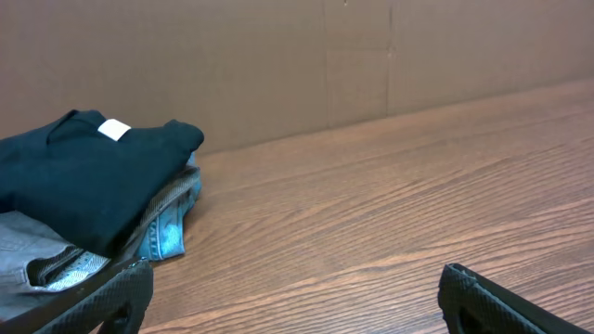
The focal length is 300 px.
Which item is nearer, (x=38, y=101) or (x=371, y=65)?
(x=38, y=101)

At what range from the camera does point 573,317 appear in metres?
0.246

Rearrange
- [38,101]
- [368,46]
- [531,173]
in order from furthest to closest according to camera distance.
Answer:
[368,46] > [38,101] > [531,173]

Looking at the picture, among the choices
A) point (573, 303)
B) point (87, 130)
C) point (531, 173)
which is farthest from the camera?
point (531, 173)

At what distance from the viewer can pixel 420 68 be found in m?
0.656

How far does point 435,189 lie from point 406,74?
33.4 cm

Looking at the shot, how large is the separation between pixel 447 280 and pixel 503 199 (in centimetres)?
36.6

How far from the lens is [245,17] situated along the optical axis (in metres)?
0.510

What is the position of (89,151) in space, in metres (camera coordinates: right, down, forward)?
(-0.240, -0.019, 0.343)

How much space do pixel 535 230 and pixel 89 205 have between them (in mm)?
466

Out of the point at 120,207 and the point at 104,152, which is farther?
the point at 104,152

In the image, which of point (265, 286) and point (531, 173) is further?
point (531, 173)

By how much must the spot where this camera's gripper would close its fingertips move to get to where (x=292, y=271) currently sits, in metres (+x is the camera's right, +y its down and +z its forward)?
(-0.005, 0.076, 0.225)

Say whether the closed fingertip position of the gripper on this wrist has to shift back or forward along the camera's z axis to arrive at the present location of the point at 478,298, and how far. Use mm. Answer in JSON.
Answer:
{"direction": "back", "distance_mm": 19}

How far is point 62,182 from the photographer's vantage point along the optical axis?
0.949ft

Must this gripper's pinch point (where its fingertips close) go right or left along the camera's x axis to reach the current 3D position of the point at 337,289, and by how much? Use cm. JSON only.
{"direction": "right", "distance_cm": 3.9}

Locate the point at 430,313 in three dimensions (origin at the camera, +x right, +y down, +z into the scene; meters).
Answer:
(0.115, 0.127, 0.262)

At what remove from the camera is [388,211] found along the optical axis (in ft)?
1.283

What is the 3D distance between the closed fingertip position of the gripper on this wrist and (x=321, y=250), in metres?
0.255

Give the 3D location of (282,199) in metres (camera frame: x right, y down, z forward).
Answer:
(-0.023, 0.047, 0.440)

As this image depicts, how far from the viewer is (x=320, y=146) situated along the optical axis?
23.14 inches

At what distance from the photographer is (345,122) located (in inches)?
26.15

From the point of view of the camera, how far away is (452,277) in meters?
0.088

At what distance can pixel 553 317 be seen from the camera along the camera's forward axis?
2.42 inches

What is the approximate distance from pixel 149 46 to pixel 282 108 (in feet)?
0.833

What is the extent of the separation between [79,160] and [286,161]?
1.011 ft

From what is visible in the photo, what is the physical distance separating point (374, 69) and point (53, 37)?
55.6 cm
